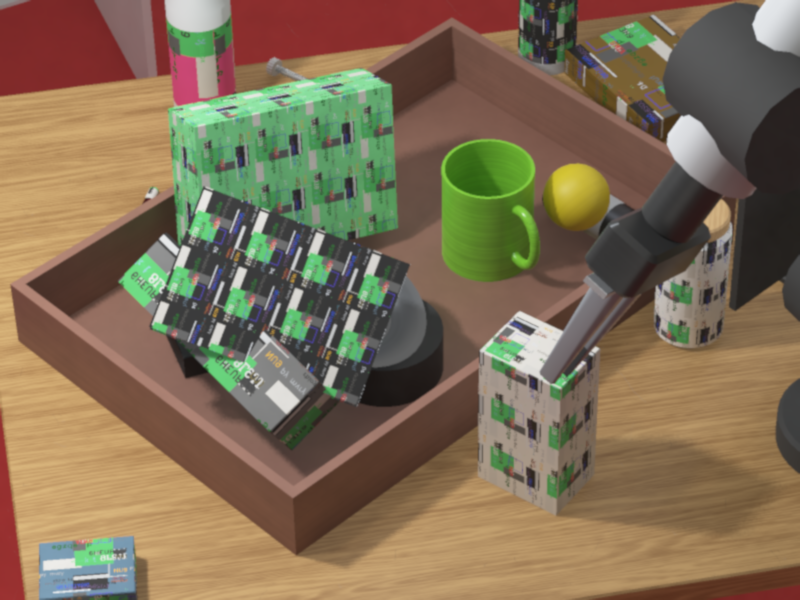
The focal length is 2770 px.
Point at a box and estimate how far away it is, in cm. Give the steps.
Position in the image: (535, 416)
Edge pixels: (479, 410), (596, 415)
Size in pixels = sqrt((596 - 479)^2 + (415 - 410)^2) = 117 px
True size: about 10.6 cm
Depth = focal length * true size / size in pixels = 2770 * 10.6 / 117 = 251.0 cm
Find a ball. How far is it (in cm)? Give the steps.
Position in the image: (576, 197)
Edge pixels: (543, 197), (609, 197)
Size in pixels = 609 - 543 = 66 px
True size: about 6.5 cm
Depth = focal length * true size / size in pixels = 2770 * 6.5 / 66 = 272.8 cm
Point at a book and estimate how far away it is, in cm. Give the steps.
Position in the image: (279, 291)
Edge pixels: (176, 257), (383, 335)
Size in pixels = sqrt((383 - 176)^2 + (335 - 257)^2) = 221 px
True size: about 20.4 cm
Depth = focal length * true size / size in pixels = 2770 * 20.4 / 221 = 255.7 cm
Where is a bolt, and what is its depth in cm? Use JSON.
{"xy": [278, 69], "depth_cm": 300.4}
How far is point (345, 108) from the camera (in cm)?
271.5
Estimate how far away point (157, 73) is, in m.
4.443
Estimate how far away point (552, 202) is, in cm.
272.8
